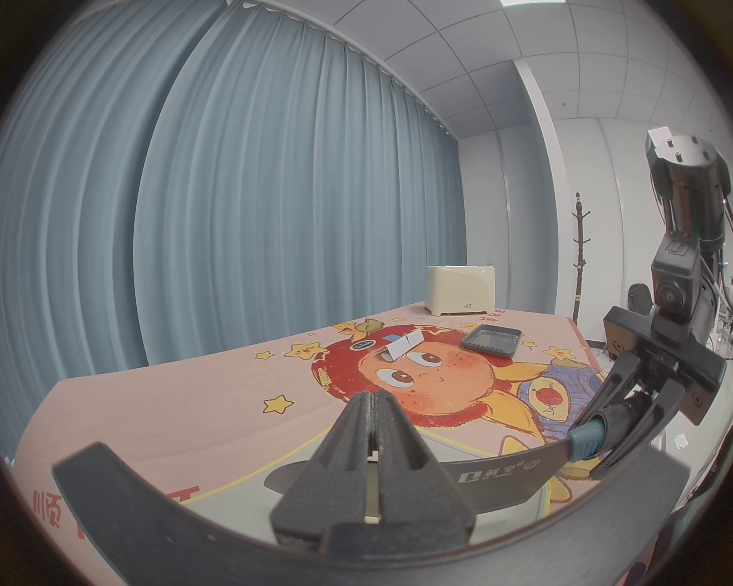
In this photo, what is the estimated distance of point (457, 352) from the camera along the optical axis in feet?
1.141

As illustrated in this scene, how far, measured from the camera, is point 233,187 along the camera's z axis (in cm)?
71.1

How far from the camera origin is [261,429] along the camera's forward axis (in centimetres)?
16.6

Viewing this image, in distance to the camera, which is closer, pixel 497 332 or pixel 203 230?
pixel 497 332

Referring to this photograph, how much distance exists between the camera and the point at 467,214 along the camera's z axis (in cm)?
253.6

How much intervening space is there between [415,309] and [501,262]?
2.224 meters

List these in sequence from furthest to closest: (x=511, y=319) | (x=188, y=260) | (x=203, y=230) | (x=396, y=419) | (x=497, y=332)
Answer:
(x=203, y=230), (x=188, y=260), (x=511, y=319), (x=497, y=332), (x=396, y=419)

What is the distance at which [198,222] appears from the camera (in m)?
0.637

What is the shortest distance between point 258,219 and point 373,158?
3.219 feet

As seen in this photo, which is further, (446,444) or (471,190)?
(471,190)

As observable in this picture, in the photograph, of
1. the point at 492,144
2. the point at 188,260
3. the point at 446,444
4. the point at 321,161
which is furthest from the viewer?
the point at 492,144

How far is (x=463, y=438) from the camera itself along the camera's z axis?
152 mm

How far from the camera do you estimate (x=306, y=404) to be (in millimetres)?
215

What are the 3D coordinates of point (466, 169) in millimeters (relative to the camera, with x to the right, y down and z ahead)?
(1463, -1781, 2446)

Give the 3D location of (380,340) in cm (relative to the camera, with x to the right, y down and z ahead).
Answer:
(3.2, 10.9, 43.0)

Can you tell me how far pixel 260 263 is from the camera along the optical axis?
0.839 metres

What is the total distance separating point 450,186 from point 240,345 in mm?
2675

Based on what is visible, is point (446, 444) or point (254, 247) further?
point (254, 247)

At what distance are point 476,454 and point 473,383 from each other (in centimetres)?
12.8

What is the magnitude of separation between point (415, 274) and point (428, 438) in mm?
1644

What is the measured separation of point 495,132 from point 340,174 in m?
2.671

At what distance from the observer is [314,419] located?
18.9 centimetres

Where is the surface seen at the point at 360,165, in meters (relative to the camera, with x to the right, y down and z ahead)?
(-0.042, -0.853, 1.223)
